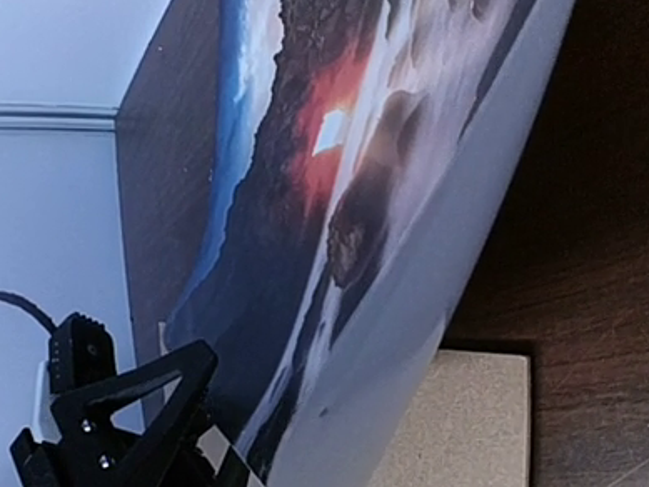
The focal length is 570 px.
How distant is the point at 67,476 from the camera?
20.6cm

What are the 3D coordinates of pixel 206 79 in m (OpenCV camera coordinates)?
(-0.094, -0.134, 0.440)

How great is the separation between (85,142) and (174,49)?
31.1 centimetres

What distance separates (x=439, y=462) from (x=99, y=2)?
0.550m

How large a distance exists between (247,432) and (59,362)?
0.363 ft

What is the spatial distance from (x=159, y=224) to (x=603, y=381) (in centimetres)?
45.9

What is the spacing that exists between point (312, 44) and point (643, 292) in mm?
216

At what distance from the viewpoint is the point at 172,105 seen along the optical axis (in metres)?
0.507

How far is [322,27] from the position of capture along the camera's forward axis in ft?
0.950

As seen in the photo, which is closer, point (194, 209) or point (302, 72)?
point (302, 72)

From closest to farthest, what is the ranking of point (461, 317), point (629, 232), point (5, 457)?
point (629, 232) → point (461, 317) → point (5, 457)

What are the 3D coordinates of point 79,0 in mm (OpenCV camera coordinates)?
(-253, -262, 524)

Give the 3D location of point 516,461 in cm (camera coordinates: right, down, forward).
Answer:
(7.0, 7.6, 18.4)

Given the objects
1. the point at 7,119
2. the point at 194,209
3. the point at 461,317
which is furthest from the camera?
the point at 7,119

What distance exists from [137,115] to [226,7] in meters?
0.257

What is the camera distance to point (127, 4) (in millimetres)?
550

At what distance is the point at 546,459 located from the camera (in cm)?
17.9

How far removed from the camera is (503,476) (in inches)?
7.43

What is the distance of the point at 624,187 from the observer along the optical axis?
0.520 feet

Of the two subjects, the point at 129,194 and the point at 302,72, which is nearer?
the point at 302,72

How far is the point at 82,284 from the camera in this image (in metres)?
0.675

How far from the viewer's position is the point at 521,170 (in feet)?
0.630

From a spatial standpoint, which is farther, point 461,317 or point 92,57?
point 92,57
